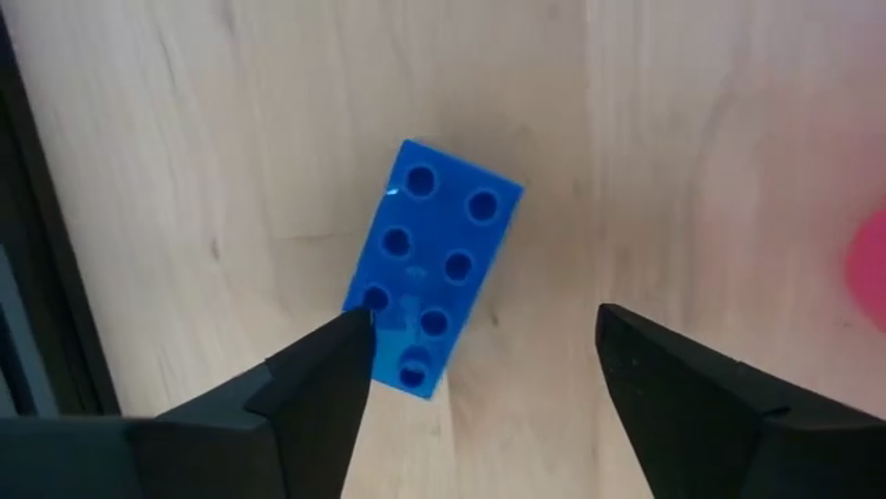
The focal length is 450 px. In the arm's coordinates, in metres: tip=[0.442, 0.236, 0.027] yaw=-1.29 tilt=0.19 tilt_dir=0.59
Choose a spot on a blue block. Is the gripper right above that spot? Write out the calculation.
Blue block: pixel (436, 264)
Where the gripper would land: (486, 307)
Error right in the image ≈ -0.012 m
Error up in the image ≈ 0.017 m
Image right, in the arm's axes = (cos(yaw), sin(yaw)) = (cos(-1.29), sin(-1.29)) = (0.277, -0.961)
Image up, in the arm's axes = (-sin(yaw), cos(yaw)) = (0.961, 0.277)
Move = error right * image right + error up * image up = -0.012 * (0.277, -0.961) + 0.017 * (0.961, 0.277) = (0.013, 0.016) m
New position = tip + move = (0.442, 0.236) + (0.013, 0.016) = (0.455, 0.252) m
Length of the move = sqrt(0.013^2 + 0.016^2) = 0.021 m
Lined up (within 0.02 m)? 0.021 >= 0.02, so no
